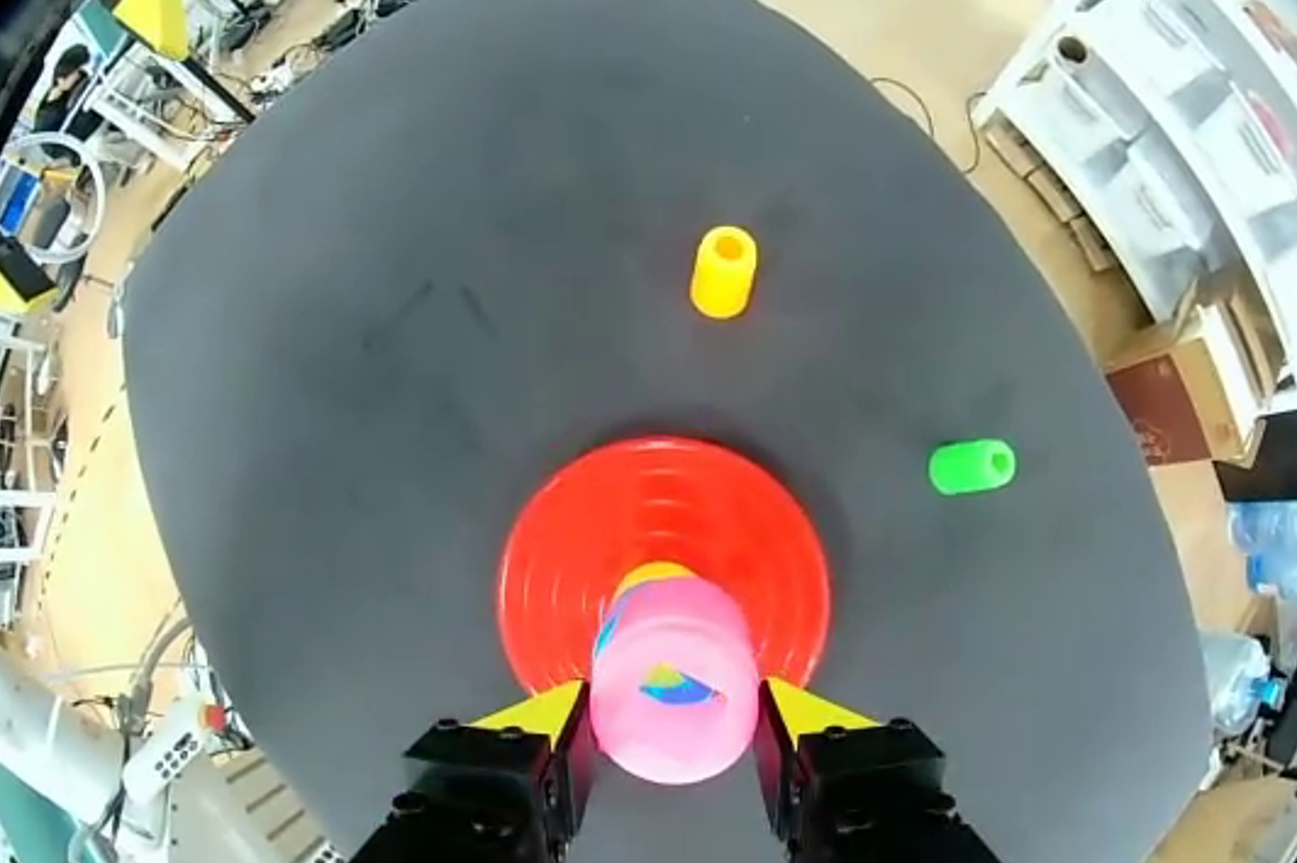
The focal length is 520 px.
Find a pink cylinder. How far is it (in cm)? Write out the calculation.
Location: (676, 674)
Endpoints: (591, 681), (759, 681)
Size in pixels = 759 − 591 = 168 px
Actual size ≈ 3.7 cm
Depth = focal length × actual size ÷ size in pixels = 520 × 3.7 ÷ 168 = 11.5 cm
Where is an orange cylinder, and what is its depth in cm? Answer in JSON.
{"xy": [730, 254], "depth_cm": 22.9}
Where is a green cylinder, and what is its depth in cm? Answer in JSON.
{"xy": [978, 466], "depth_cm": 22.7}
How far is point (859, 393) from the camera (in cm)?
27.0
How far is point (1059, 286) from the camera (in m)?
1.03
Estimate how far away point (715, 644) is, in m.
0.11
